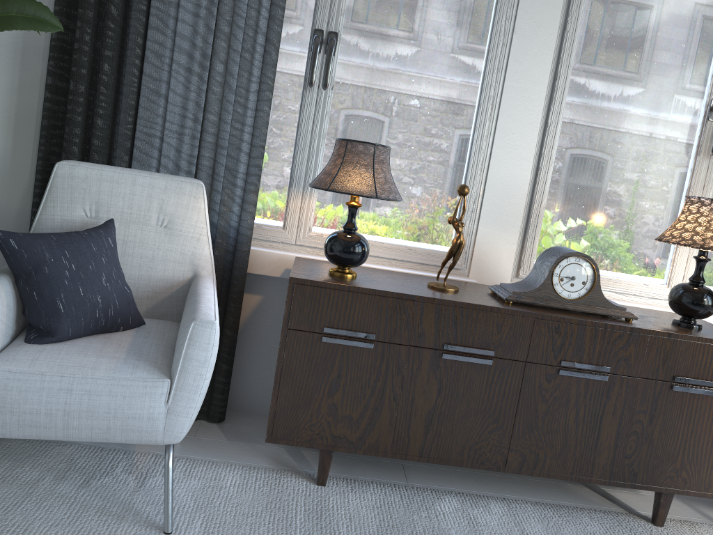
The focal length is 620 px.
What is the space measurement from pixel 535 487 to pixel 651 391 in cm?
51

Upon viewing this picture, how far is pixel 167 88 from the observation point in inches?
77.9

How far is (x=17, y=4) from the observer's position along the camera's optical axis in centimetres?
152

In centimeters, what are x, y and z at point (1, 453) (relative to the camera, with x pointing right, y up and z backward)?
(-98, -58, -171)

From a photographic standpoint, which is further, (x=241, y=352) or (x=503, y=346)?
(x=241, y=352)

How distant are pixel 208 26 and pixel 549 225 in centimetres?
135

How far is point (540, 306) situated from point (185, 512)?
1.14 meters

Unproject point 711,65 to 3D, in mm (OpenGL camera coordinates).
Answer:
(1262, 628, -2191)

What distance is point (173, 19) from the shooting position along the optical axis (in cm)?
196

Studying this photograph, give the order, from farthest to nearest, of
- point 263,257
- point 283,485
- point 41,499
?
point 263,257
point 283,485
point 41,499

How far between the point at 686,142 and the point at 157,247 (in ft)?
6.12

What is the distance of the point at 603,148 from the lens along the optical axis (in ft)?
7.26

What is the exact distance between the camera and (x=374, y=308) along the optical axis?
1711 mm

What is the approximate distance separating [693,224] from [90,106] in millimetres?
1888

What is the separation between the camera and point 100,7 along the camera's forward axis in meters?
1.93

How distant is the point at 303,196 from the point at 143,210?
0.55 metres

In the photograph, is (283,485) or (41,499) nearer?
(41,499)

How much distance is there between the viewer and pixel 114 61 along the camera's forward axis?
1.95 meters

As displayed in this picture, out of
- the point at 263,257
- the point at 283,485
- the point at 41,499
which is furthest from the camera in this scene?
the point at 263,257

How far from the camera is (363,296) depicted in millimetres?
1705

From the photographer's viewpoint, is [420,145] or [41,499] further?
[420,145]

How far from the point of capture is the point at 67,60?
1.96 m

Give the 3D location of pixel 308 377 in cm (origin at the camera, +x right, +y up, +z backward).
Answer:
(-14, -38, -173)
